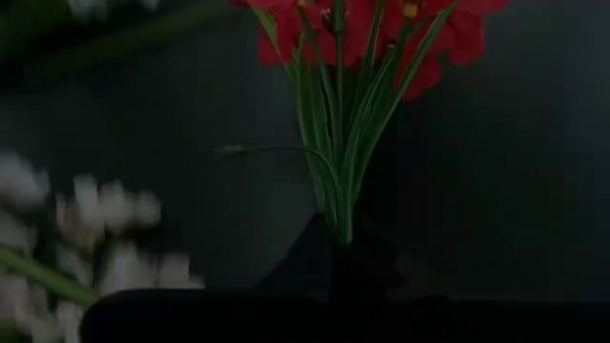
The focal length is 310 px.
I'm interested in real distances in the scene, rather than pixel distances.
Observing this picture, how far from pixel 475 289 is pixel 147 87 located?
9.51 inches

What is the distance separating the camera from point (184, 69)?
229 millimetres

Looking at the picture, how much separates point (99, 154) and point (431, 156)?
20.9 cm

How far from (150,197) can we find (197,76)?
9.5 centimetres

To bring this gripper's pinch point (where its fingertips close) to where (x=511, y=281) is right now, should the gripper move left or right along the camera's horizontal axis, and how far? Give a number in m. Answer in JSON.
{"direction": "right", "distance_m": 0.081}

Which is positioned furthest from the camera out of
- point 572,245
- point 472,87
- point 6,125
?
point 6,125

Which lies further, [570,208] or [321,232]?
[570,208]

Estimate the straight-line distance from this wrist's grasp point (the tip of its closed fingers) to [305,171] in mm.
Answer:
68

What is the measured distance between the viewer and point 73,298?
0.128m

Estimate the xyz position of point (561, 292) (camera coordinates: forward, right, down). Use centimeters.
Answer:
(13.3, 11.0, 5.1)

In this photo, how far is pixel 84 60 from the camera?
0.250m

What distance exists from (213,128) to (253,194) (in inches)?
2.26

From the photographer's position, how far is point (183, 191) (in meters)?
0.181

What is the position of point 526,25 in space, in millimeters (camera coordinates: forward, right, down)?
(204, 146, -99)

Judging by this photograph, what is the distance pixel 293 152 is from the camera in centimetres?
18.0

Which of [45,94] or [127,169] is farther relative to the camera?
[45,94]

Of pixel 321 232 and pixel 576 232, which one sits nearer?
pixel 321 232

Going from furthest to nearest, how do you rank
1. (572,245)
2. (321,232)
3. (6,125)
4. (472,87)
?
(6,125) > (472,87) > (572,245) > (321,232)

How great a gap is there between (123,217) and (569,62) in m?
0.268

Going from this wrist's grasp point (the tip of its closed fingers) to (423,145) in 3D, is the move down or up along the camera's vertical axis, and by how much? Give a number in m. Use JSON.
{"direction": "up", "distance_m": 0.034}

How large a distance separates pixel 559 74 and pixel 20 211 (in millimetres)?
308

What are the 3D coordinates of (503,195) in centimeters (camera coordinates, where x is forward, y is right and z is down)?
(15.5, 9.9, 1.1)

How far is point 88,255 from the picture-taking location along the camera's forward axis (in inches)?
5.67

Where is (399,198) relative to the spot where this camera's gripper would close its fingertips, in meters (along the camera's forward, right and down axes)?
(0.055, 0.038, -0.005)

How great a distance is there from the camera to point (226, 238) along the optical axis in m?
0.165

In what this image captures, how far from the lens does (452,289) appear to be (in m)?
0.139

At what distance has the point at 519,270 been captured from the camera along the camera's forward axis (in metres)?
0.139
